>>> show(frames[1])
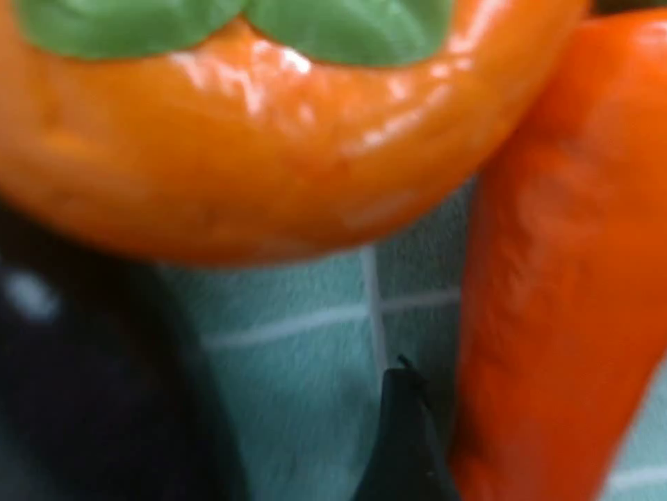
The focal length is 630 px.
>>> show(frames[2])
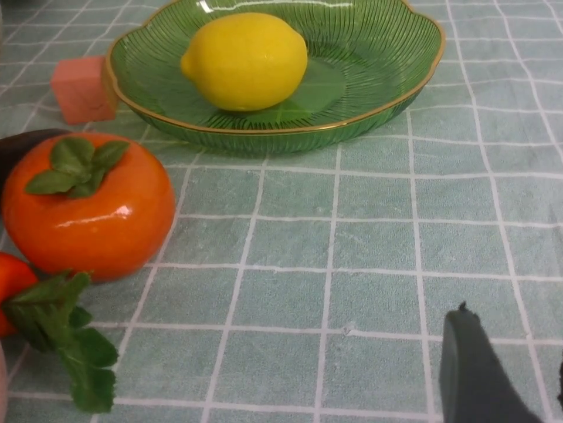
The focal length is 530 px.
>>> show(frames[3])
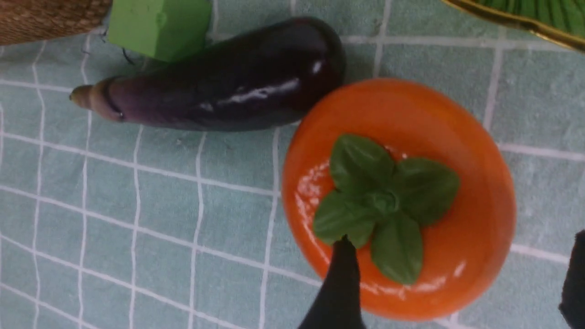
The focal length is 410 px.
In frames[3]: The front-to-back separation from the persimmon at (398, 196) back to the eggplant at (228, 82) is 5 centimeters.
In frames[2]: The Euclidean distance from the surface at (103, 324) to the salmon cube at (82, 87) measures 20 centimeters.
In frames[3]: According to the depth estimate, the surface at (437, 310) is 14 centimeters from the camera.
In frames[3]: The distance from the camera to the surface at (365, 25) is 20 centimeters.
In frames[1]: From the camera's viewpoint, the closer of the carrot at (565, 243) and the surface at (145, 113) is the surface at (145, 113).
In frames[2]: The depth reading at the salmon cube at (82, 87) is 40 centimeters.
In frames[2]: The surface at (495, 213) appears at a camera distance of 31 centimeters.
